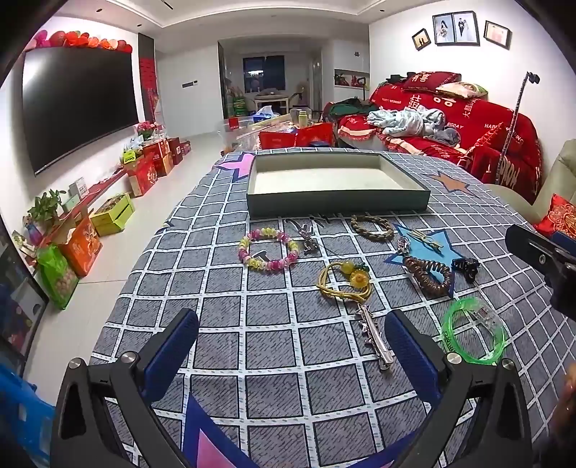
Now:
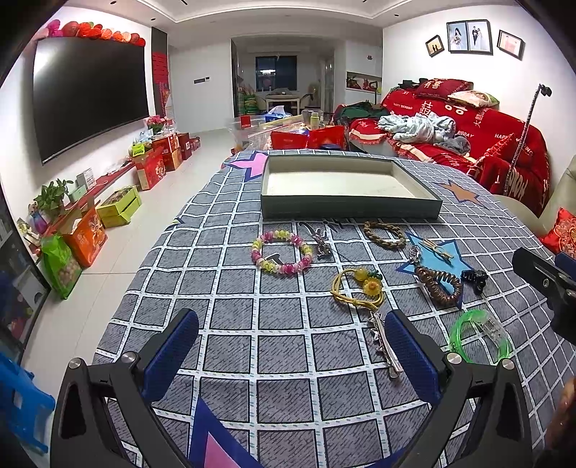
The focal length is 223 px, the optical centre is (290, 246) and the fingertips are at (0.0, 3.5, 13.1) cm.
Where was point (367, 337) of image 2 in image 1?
[355, 330]
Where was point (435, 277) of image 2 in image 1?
[425, 267]
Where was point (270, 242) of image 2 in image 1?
[257, 240]
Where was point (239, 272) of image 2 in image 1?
[227, 271]
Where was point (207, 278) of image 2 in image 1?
[196, 278]
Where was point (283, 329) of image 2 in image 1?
[270, 325]
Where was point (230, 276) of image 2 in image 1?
[219, 275]
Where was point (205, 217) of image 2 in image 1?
[193, 219]
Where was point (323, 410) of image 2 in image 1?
[312, 404]
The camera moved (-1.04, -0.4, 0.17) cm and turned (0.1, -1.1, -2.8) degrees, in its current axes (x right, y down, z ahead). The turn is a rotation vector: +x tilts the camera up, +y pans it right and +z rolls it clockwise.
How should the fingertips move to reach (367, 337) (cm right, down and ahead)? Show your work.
In image 1: (355, 330)
Lens distortion: too large to triangulate
Depth ≈ 16.7 cm
Right of the camera ≈ 6.4 cm
Down from the camera ≈ 7.6 cm
From the fingertips = (right, down, depth) - fingertips = (6.4, 7.6, 16.7) - (0.0, 3.5, 13.1) = (6.4, 4.1, 3.6) cm
Is that point where the fingertips would close? no
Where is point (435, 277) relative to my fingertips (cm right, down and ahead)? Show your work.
In image 1: (425, 267)
Lens distortion: too large to triangulate
Depth ≈ 20.8 cm
Right of the camera ≈ 16.2 cm
Down from the camera ≈ 3.5 cm
From the fingertips = (right, down, depth) - fingertips = (16.2, 3.5, 20.8) - (0.0, 3.5, 13.1) = (16.2, 0.0, 7.7) cm
Is that point where the fingertips would close? no
